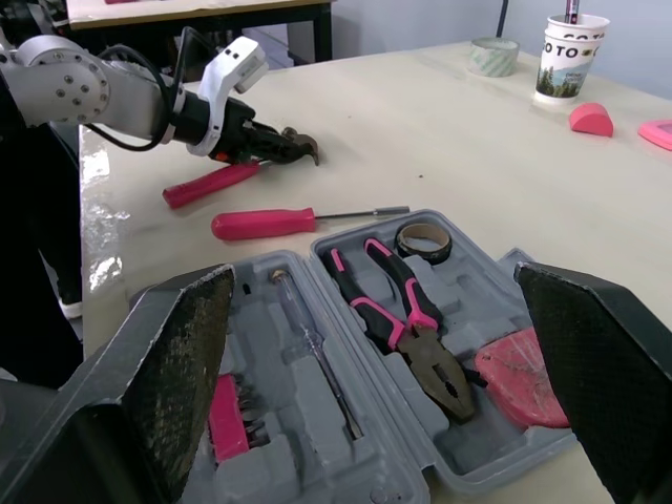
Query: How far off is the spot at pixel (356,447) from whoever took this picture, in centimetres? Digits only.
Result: 20.0
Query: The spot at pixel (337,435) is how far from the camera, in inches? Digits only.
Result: 8.1
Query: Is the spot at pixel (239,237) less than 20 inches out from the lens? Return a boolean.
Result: true
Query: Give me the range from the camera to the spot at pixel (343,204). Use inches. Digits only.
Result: 15.3
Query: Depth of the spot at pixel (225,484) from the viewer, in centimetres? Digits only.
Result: 18.6
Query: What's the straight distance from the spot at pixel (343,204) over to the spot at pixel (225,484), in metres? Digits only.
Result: 0.260
